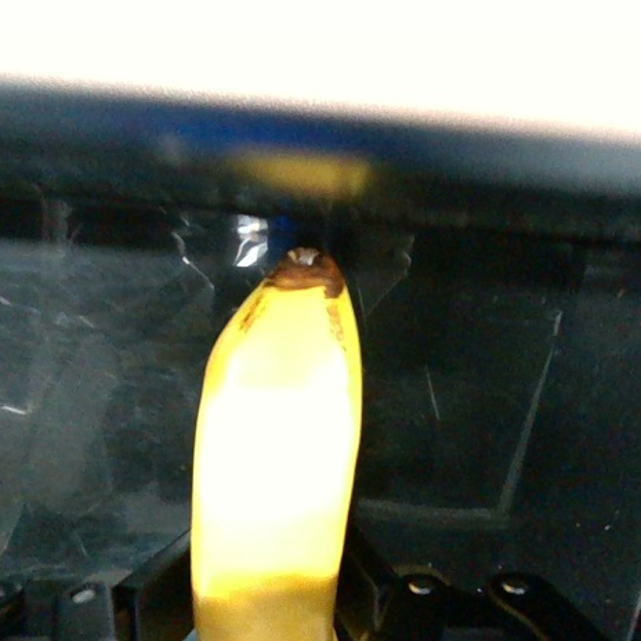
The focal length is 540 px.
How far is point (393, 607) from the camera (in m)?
0.108
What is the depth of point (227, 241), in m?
0.134
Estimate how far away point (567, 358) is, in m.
0.144
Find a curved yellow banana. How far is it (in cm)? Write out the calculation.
Pixel: (281, 406)
Endpoints: (195, 451), (355, 463)
Apparent size = √((355 - 195)² + (463 - 451)²) = 160 px
Physical size ≈ 3.2 cm
Distance from the camera = focal length × physical size / apparent size = 540 × 3.2 / 160 = 10.8 cm
